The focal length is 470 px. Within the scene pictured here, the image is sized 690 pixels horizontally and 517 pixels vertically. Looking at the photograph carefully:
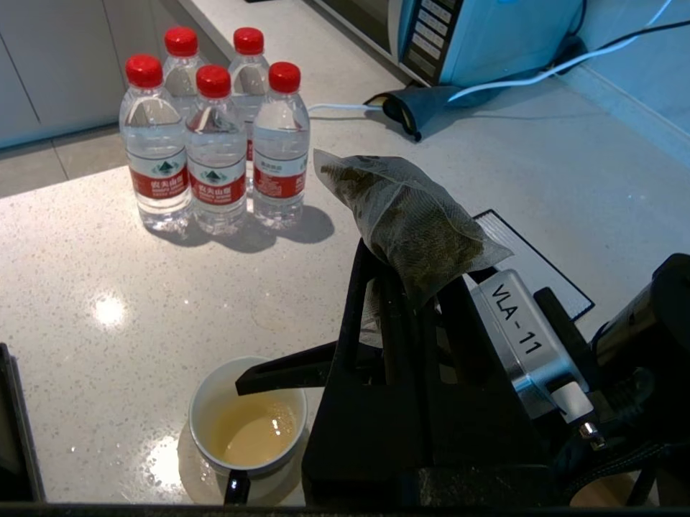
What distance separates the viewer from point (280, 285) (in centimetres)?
55.1

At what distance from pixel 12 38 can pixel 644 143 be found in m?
1.59

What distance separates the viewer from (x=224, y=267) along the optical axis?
55.4cm

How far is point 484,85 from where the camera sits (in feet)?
2.53

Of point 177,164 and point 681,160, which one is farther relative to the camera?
point 681,160

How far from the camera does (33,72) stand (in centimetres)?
141.8

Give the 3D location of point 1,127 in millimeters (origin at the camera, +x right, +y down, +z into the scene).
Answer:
(-1060, -406, 1486)

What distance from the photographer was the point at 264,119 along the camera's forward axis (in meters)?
0.49

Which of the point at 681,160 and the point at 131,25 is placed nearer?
the point at 681,160

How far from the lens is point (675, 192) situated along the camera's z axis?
2.483 feet

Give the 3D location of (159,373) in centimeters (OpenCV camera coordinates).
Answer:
(-18.3, 11.5, 47.0)

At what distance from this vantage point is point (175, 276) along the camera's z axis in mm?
538

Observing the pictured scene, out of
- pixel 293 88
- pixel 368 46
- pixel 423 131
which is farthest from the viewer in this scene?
pixel 368 46

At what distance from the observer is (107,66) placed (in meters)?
1.55

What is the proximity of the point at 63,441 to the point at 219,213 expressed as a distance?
269 mm

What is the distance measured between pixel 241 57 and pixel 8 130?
1.39 m

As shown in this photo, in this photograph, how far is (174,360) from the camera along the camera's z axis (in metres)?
0.48

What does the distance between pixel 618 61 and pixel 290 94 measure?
0.70 meters

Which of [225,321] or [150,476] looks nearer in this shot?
[150,476]

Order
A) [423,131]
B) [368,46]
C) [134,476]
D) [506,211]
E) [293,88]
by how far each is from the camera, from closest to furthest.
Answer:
[134,476], [293,88], [506,211], [423,131], [368,46]

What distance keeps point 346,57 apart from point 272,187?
450 mm

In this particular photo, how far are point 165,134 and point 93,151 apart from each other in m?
1.40

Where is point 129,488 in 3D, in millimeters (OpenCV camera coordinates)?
(-185, 199, 406)
